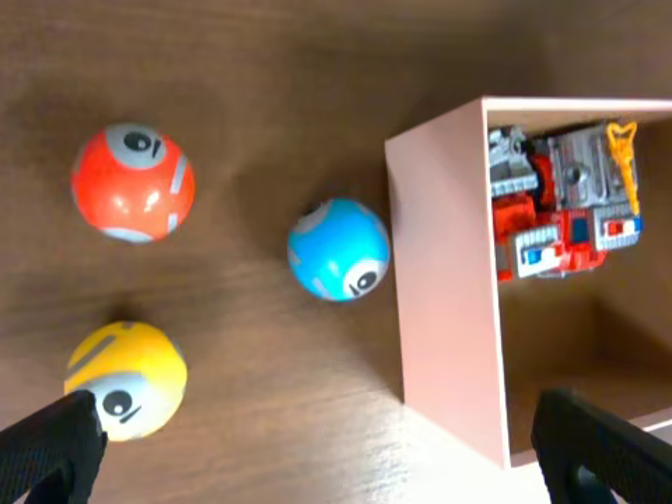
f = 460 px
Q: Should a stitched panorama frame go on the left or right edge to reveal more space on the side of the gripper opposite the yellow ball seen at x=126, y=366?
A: Right.
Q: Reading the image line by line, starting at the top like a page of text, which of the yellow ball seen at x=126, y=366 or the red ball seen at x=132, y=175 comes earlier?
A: The red ball.
